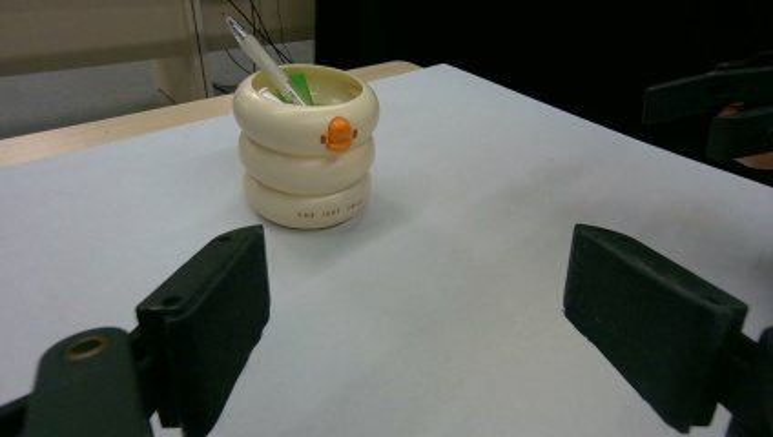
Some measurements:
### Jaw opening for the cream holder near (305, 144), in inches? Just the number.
3.7

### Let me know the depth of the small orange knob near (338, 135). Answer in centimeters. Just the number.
24.9

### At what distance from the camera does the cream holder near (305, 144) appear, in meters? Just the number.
0.251

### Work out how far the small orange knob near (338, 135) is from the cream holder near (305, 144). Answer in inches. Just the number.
0.9

